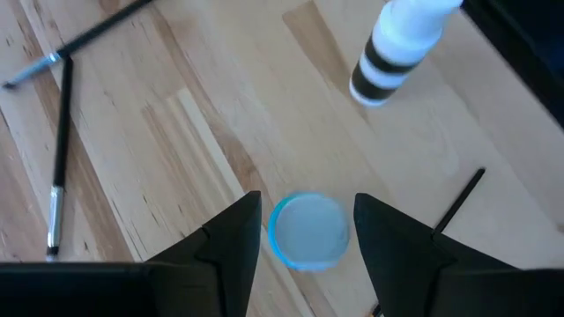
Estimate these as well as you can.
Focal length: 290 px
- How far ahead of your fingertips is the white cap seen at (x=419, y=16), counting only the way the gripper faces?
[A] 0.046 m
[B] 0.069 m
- [A]
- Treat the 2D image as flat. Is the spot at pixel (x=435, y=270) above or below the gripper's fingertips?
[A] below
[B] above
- [A]
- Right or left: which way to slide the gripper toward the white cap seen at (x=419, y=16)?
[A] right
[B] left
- [A]
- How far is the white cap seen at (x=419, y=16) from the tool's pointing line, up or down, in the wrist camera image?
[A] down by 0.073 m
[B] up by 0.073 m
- [B]
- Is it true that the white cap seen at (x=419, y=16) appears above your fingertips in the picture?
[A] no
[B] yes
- [B]
